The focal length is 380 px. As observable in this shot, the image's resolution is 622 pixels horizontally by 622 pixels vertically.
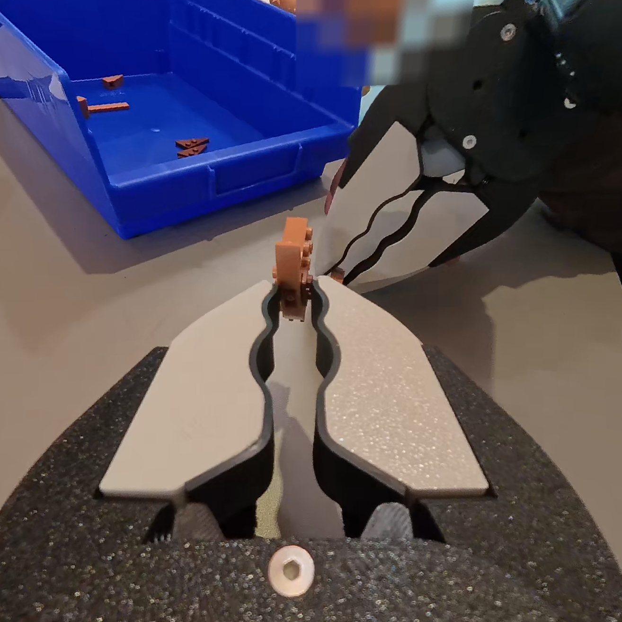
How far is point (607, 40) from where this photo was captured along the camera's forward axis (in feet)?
0.319

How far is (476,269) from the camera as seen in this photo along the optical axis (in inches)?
11.71

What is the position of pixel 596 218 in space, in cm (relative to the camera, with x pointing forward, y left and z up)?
(29.7, -21.4, 6.9)

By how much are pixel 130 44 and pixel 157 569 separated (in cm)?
51.1

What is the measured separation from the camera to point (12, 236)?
23.1 centimetres

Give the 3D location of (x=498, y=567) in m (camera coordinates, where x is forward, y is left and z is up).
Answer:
(0.055, -0.026, -0.036)

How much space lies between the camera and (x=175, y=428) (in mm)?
73

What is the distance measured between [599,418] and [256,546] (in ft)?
0.798

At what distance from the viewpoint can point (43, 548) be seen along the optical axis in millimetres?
54

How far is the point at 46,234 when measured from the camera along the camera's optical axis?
0.238 m

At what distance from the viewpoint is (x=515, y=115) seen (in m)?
0.173

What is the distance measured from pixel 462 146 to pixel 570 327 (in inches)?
6.55

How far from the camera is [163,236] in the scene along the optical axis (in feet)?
0.842

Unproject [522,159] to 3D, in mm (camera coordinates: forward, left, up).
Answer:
(179, -96, 69)

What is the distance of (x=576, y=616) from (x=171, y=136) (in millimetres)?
393

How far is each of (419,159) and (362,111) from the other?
0.337m

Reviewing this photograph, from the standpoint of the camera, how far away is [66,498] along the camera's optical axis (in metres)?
0.060
